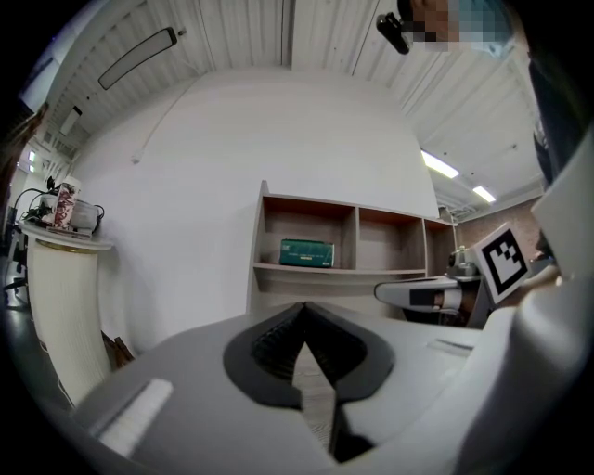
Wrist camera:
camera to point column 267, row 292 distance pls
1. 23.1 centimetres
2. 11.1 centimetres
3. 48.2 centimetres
3
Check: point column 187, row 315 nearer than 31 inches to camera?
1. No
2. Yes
2
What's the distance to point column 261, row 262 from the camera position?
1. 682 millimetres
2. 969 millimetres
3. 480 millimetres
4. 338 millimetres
3
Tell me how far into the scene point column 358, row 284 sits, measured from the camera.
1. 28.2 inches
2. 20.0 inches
2
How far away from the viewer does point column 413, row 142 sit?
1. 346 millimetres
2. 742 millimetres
2
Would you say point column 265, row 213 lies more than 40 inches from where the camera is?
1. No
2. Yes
1
